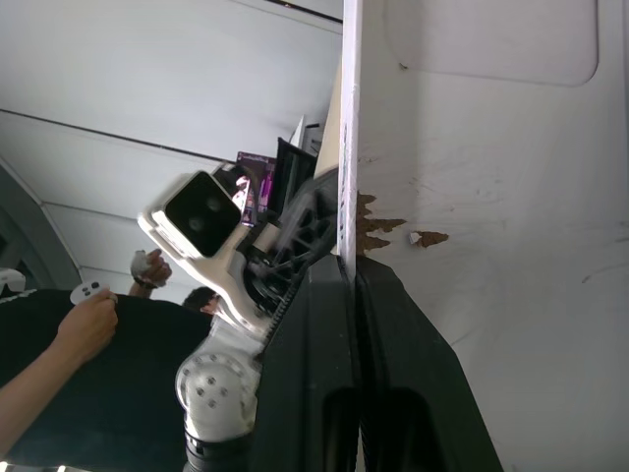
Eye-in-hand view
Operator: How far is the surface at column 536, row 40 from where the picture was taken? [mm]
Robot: 132 millimeters
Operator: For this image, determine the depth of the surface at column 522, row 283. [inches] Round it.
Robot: 5 inches
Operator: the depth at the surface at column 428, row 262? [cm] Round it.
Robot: 12 centimeters
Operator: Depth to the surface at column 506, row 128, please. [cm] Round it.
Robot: 13 centimeters
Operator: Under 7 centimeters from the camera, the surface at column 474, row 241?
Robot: No
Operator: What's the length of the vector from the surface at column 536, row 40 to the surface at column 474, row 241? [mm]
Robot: 75 millimeters
